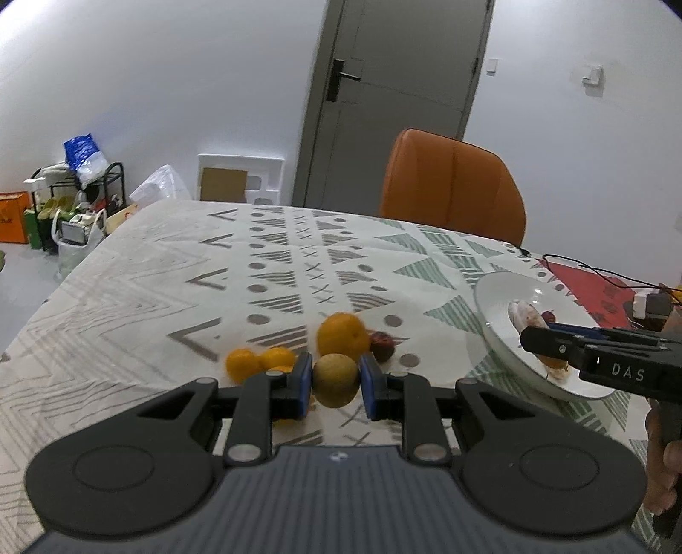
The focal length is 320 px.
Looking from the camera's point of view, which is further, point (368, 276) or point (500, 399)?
point (368, 276)

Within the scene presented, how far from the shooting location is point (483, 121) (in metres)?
1.39

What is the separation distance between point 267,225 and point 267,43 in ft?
4.49

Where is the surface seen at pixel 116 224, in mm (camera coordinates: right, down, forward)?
(-1148, -312, 1327)

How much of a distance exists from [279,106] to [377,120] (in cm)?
50.8

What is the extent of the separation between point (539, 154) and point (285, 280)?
1262mm

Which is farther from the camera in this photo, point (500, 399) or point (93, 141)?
point (93, 141)

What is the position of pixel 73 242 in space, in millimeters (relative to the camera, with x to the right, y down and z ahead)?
(-1306, -208, 1152)

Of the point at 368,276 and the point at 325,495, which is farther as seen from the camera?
the point at 368,276

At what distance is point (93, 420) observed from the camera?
0.481 ft

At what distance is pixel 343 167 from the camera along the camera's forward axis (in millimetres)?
1625

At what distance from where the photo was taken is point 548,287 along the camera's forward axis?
0.36 m

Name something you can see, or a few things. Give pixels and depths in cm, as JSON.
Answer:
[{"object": "table", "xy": [140, 272], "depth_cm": 28.4}, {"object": "small yellow-brown fruit", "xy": [336, 379], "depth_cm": 12.8}]

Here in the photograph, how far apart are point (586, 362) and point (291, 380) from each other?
15.2cm

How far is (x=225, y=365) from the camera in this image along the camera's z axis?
21.5 cm

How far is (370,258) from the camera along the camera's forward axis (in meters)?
0.39

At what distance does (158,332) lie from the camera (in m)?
0.22

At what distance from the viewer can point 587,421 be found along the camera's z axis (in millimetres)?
221
